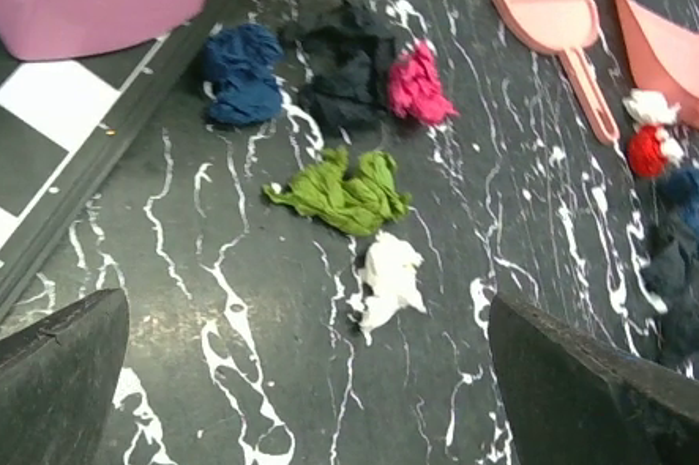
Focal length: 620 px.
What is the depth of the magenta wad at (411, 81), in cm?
35.4
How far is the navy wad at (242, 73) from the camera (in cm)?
30.1
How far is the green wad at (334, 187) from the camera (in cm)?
32.4
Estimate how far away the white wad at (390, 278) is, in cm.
33.3
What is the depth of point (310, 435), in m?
0.282
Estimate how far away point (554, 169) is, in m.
0.435
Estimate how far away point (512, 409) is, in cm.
13.2
